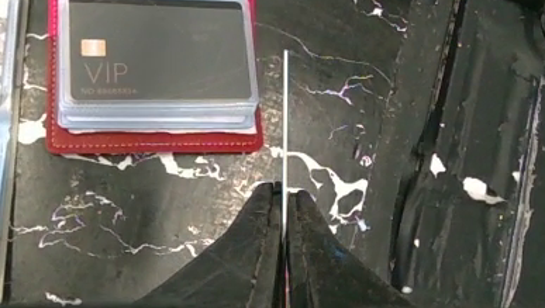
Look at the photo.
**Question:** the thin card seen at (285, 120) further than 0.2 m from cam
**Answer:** Yes

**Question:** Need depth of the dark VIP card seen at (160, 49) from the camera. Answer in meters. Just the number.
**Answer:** 0.296

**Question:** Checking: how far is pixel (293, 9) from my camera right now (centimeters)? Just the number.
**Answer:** 33.9

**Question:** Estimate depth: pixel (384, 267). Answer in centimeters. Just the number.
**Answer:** 33.7

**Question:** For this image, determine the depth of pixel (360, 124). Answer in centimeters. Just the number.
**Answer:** 34.1

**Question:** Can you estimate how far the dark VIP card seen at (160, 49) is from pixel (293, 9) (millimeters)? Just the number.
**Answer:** 84

